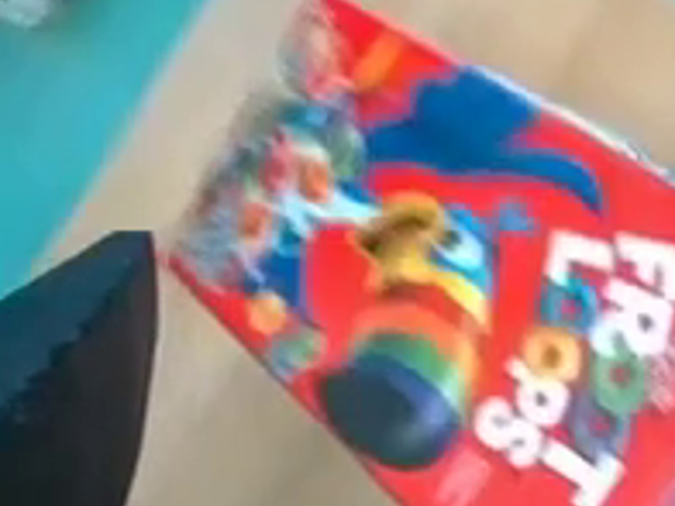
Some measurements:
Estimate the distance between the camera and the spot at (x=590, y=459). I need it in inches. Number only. 7.3
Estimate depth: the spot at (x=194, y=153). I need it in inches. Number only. 12.6
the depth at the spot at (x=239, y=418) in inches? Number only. 11.4
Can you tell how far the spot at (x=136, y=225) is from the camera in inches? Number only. 12.9
